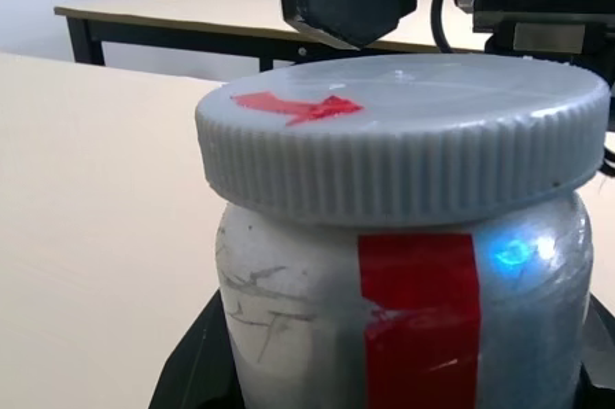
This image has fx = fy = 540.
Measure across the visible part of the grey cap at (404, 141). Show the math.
True size ≈ 5.3 cm
Opposite edges: (200, 150), (604, 133)
Size in the image = √((604 − 200)² + (150 − 133)²) = 404 px
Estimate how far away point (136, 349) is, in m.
0.274
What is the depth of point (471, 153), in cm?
6.1
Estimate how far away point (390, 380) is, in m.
0.070
